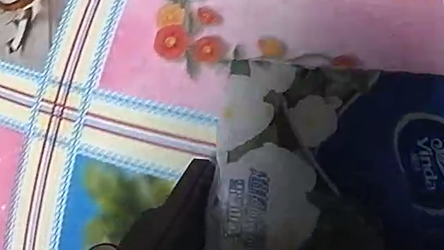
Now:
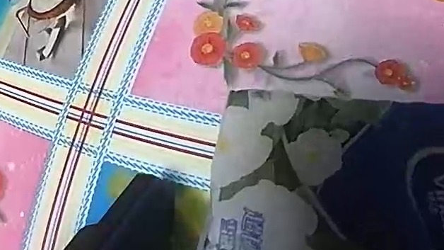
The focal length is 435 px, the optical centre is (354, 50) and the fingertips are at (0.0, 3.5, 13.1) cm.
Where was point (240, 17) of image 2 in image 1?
[201, 10]
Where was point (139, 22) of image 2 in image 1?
[104, 13]
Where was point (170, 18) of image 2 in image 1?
[133, 9]
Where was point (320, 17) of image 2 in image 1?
[278, 11]
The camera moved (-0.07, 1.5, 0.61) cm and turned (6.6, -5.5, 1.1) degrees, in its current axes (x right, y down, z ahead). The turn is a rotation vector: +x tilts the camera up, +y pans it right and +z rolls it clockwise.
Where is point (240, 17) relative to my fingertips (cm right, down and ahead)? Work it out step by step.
Match in image 1: (201, 10)
Lens distortion: small
Corrected for the turn = (201, 10) rotated by (-6.6, 5.5, -1.1) degrees = (247, 63)
Shift in y = 63 - 17 = 46 px
Pixels from centre = 63 - 50 = 13 px
Depth = (focal length * move down - pixels from centre * move ahead) / shift = (435 * 1.5 - 13 * 0.61) / 46 = (652.5 - 7.93) / 46 = 644.57 / 46 = 14.0 cm
Right of the camera = (x - centre x) * depth / focal length = (240 - 354) * 14.0 / 435 = -3.7 cm
Down from the camera = (y - centre y) * depth / focal length = (17 - 50) * 14.0 / 435 = -1.1 cm
Offset = (right, down, depth) - fingertips = (-3.7, -1.1, 14.0) - (0.0, 3.5, 13.1) = (-3.7, -4.6, 0.9) cm
Between the fingers? no
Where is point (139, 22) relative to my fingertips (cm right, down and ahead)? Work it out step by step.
Match in image 1: (104, 13)
Lens distortion: noticeable, but triangulation still works here
Corrected for the turn = (104, 13) rotated by (-6.6, 5.5, -1.1) degrees = (157, 68)
Shift in y = 68 - 22 = 46 px
Pixels from centre = 68 - 50 = 18 px
Depth = (focal length * move down - pixels from centre * move ahead) / shift = (435 * 1.5 - 18 * 0.61) / 46 = (652.5 - 10.98) / 46 = 641.52 / 46 = 13.9 cm
Right of the camera: about -7.5 cm
Down from the camera: about -1.0 cm
Offset = (right, down, depth) - fingertips = (-7.5, -1.0, 13.9) - (0.0, 3.5, 13.1) = (-7.5, -4.5, 0.8) cm
Between the fingers? no
